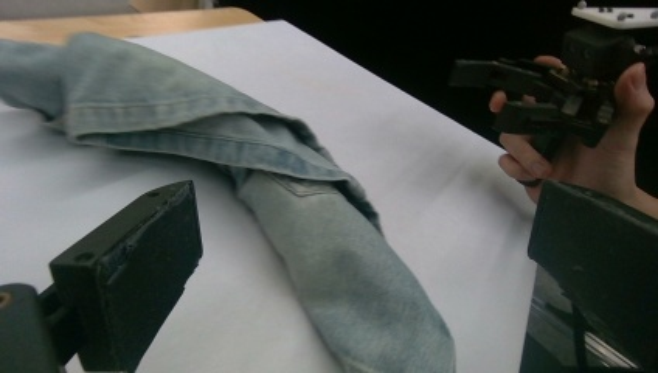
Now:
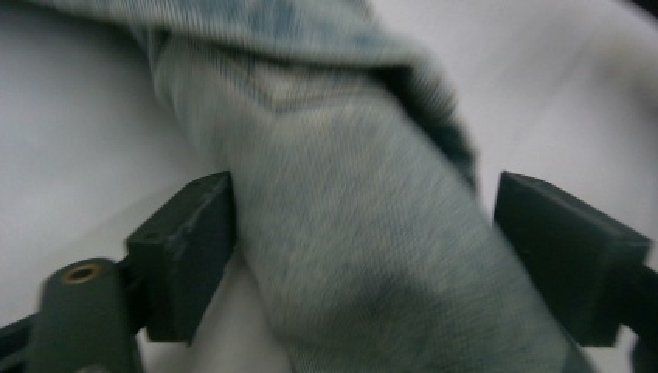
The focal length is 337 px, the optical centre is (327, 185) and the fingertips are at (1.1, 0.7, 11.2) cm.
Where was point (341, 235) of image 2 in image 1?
[325, 240]
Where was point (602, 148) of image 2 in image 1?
[468, 219]
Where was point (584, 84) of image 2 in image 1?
[459, 187]
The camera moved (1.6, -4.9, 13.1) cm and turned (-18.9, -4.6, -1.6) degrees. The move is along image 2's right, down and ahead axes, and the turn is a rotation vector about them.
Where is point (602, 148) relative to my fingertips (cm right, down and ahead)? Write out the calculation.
Same point in image 1: (468, 219)
Lens distortion: small
Corrected for the turn = (468, 219) rotated by (18.9, 4.6, 1.6) degrees = (505, 110)
Parallax in x = 505 − 602 = -97 px
Pixels from centre = 505 − 327 = 178 px
Depth = (focal length × move right − pixels from centre × move ahead) ÷ parallax = (337 × 1.6 − 178 × 13.1) ÷ (-97) = (539.2 − 2331.8) ÷ (-97) = -1792.6 ÷ (-97) = 18.5 cm
Right of the camera ≈ 15.3 cm
Down from the camera ≈ -2.1 cm
From the fingertips = (right, down, depth) − fingertips = (15.3, -2.1, 18.5) − (1.1, 0.7, 11.2) = (14.2, -2.8, 7.3) cm
Between the fingers? no
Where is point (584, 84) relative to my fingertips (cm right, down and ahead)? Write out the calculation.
Same point in image 1: (459, 187)
Lens distortion: small
Corrected for the turn = (459, 187) rotated by (18.9, 4.6, 1.6) degrees = (501, 74)
Parallax in x = 501 − 584 = -83 px
Pixels from centre = 501 − 327 = 174 px
Depth = (focal length × move right − pixels from centre × move ahead) ÷ parallax = (337 × 1.6 − 174 × 13.1) ÷ (-83) = (539.2 − 2279.4) ÷ (-83) = -1740.2 ÷ (-83) = 21.0 cm
Right of the camera ≈ 16.2 cm
Down from the camera ≈ -6.4 cm
From the fingertips = (right, down, depth) − fingertips = (16.2, -6.4, 21.0) − (1.1, 0.7, 11.2) = (15.1, -7.1, 9.8) cm
Between the fingers? no
